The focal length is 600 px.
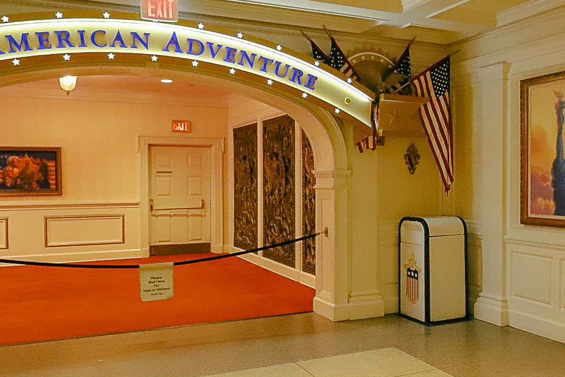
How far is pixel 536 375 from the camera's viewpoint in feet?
14.1

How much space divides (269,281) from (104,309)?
241 centimetres

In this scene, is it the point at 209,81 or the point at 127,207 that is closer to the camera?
the point at 209,81

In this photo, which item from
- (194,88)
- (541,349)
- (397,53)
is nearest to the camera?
(541,349)

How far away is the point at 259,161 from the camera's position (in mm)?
9766

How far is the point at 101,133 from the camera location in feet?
34.7

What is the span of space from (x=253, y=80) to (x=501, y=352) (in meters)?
3.20

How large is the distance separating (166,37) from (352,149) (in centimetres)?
220

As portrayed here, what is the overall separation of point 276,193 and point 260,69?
390 centimetres

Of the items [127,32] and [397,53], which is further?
[397,53]

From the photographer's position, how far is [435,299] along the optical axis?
5886mm

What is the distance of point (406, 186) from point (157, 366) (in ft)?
10.5

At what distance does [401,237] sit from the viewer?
6.25 metres

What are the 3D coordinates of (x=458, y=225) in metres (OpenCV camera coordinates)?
(1.80, 0.38, 5.97)

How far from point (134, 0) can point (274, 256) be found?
197 inches

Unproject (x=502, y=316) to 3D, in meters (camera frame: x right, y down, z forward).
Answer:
(2.18, 1.27, 5.76)

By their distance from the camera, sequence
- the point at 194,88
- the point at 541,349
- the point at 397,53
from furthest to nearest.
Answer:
the point at 194,88 → the point at 397,53 → the point at 541,349

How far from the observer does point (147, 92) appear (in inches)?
418

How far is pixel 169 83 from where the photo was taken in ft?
33.1

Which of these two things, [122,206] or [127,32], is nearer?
[127,32]

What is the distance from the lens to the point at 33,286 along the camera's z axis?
8.21m

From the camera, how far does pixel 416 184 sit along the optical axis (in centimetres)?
651

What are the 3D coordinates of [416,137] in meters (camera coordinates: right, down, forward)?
(1.45, -0.55, 6.37)
